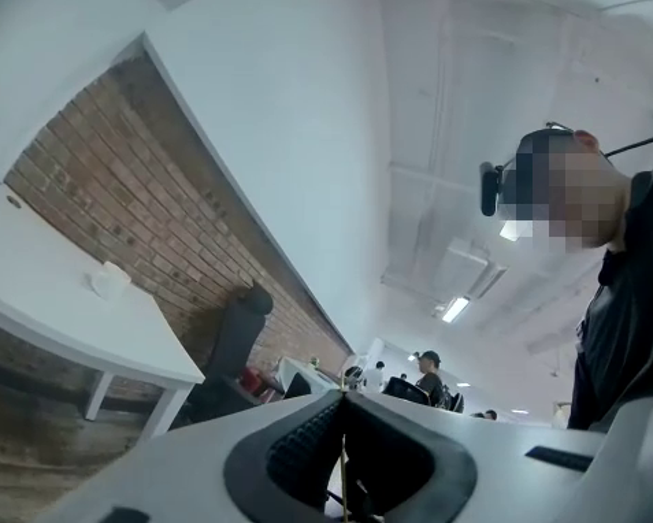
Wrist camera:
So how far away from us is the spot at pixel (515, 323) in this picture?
10.1 ft
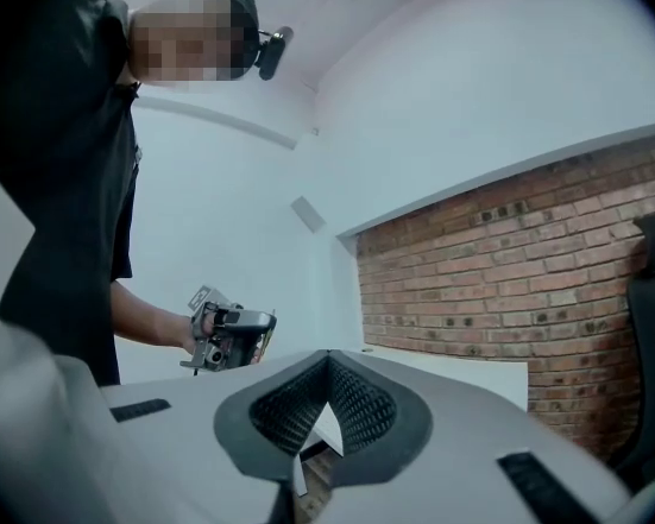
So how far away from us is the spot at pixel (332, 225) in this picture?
3.8 ft
